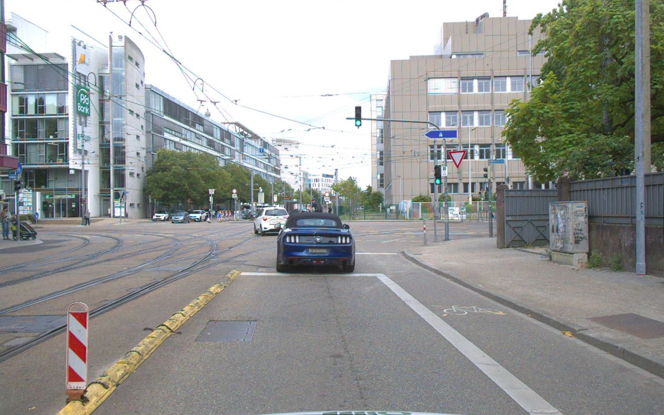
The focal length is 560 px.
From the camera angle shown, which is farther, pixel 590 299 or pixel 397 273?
pixel 397 273

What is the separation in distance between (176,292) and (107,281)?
2750 mm

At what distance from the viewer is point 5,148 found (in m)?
26.7

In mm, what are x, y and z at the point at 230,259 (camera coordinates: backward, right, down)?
(-16614, -3192, 1568)

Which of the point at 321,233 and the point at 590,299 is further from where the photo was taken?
the point at 321,233

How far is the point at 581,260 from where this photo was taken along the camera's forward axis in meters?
12.3

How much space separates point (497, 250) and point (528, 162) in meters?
5.60

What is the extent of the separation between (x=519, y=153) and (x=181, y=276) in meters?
15.0

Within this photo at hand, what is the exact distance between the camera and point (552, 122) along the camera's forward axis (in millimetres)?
21928

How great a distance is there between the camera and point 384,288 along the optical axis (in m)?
10.8

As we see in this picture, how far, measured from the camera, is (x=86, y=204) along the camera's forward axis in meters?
66.8

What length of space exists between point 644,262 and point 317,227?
22.1ft

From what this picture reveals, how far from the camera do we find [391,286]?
1110 cm

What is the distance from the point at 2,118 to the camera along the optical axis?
2672cm

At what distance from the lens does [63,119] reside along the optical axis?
248ft

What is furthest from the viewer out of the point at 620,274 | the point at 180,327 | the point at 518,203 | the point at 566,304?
the point at 518,203

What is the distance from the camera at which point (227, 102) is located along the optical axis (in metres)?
20.8

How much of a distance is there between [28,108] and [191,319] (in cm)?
8024

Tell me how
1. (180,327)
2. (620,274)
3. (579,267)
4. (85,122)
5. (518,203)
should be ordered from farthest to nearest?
(85,122)
(518,203)
(579,267)
(620,274)
(180,327)

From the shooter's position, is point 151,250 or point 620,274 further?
point 151,250

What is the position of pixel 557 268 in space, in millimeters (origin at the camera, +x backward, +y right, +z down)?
(-12142, 4789, 1330)

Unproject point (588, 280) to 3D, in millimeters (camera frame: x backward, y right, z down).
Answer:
(-10153, 4556, 1332)

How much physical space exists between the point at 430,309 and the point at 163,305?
4168 mm
